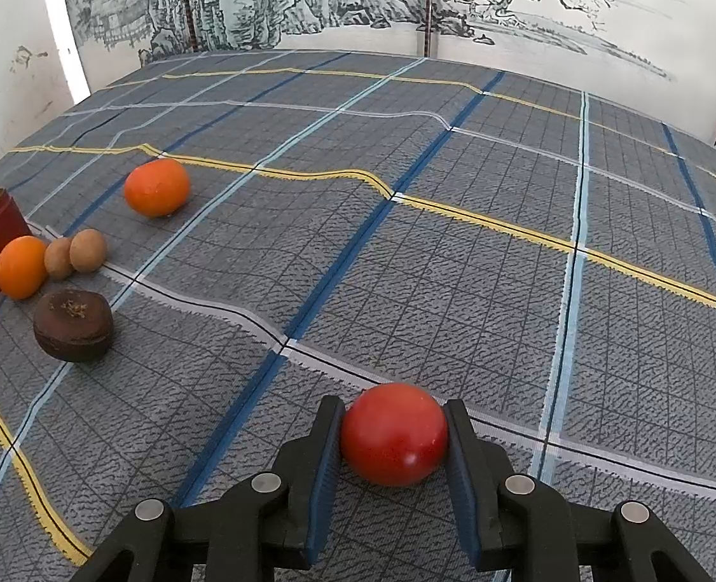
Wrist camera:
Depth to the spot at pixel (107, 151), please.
About 31.3 centimeters

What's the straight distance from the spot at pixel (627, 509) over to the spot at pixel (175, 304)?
About 18.3 centimeters

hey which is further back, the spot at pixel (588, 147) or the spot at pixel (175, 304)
The spot at pixel (588, 147)

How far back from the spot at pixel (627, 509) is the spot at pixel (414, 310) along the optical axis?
About 10.0 centimeters

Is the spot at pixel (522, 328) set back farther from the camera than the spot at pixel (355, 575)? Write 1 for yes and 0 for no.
1

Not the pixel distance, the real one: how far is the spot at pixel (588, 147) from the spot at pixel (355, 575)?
About 32.7 centimeters

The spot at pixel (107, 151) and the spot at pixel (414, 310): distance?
About 34.7 centimeters

